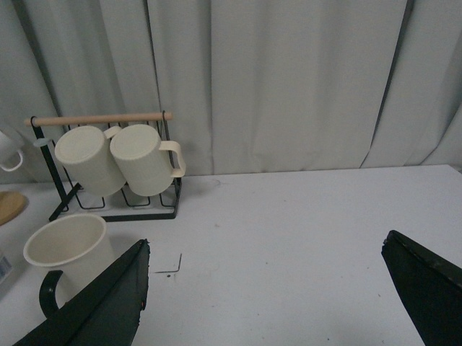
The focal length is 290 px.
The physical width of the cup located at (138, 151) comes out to 3.8 inches.
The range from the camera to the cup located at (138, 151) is 16.8 inches.
